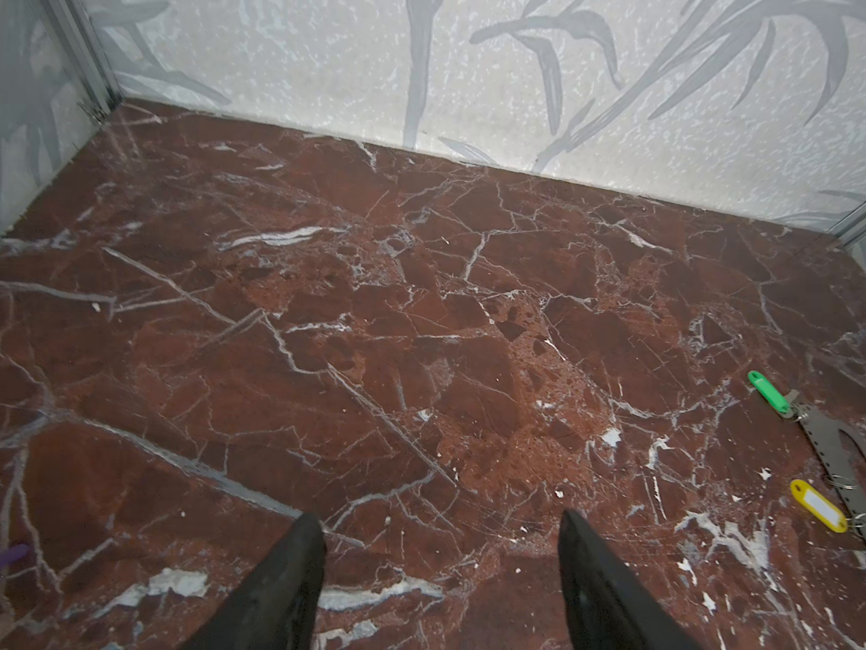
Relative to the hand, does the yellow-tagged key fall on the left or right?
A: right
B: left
A: right
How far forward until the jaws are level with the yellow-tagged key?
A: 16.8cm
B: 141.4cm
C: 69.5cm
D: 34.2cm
A: 16.8cm
